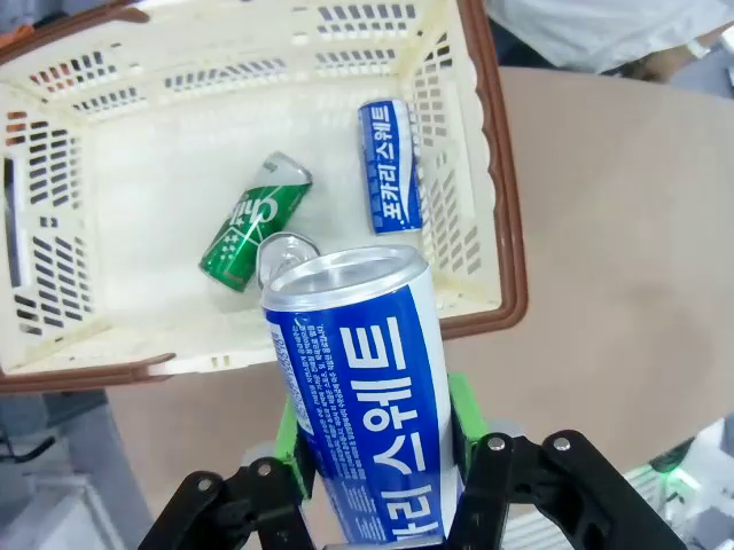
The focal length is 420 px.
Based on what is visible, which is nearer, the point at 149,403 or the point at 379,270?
the point at 379,270

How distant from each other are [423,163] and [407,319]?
12.04 inches

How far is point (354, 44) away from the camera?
0.331m

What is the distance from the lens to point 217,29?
0.261m

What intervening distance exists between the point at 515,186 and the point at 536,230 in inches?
9.98

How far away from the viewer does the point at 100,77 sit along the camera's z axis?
28.1 cm

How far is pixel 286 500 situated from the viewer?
0.300ft

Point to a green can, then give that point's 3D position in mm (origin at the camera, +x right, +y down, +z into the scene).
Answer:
(252, 221), at (-105, -55, 366)

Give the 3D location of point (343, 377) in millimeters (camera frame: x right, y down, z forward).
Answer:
(-7, 27, 113)

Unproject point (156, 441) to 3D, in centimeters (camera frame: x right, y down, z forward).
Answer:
(-25.5, 19.2, 43.0)

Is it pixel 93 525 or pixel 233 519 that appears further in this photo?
pixel 93 525

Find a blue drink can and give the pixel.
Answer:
(361,390)

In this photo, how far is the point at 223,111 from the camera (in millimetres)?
403

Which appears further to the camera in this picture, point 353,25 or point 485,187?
point 353,25

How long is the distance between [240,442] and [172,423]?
0.277 feet

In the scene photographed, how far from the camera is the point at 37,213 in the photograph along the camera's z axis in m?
0.283

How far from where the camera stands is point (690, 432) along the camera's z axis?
539 mm

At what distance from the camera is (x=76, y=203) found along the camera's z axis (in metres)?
0.351

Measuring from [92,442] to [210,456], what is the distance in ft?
4.275
